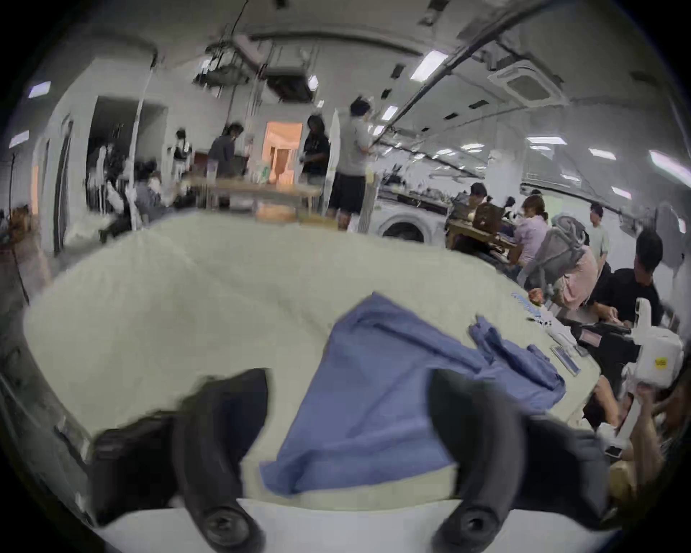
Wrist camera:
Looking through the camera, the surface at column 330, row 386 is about 0.26 metres away.
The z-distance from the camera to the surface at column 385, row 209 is 1.38 metres.
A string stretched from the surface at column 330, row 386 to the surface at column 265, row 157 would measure 6.58 metres.
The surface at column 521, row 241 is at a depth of 1.23 metres.
